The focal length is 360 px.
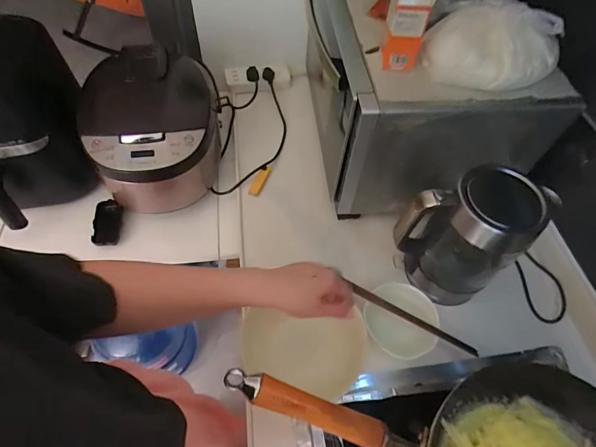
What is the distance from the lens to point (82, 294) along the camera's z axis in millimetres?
336

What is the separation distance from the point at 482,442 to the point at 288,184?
22.14 inches

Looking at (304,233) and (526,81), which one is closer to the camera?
(526,81)

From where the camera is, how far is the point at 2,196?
0.665 meters

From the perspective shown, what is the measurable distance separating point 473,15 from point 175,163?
52.6 centimetres

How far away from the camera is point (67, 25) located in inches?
78.36

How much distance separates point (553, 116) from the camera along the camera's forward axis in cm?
54.2

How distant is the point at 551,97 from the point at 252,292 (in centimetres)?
52.1

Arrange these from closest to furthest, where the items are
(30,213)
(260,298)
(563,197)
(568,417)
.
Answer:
(260,298), (568,417), (563,197), (30,213)

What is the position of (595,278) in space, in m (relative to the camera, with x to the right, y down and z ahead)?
(0.518, 0.096, 0.632)

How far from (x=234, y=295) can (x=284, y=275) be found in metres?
0.065

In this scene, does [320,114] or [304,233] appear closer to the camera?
[304,233]

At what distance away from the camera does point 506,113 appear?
1.748ft

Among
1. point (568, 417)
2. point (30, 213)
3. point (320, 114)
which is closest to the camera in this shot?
point (568, 417)

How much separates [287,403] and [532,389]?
0.338 metres

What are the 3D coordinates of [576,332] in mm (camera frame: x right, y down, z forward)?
(493, 193, 646)

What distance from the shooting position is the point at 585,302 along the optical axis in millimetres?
645

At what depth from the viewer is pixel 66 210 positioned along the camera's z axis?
2.490 feet

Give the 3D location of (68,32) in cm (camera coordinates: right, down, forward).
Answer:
(-128.0, -106.5, 200.9)

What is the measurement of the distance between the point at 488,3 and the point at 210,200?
59.8 cm

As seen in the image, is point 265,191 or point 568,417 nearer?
point 568,417

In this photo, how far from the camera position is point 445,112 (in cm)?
52.0

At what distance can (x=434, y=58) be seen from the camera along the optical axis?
53.2cm
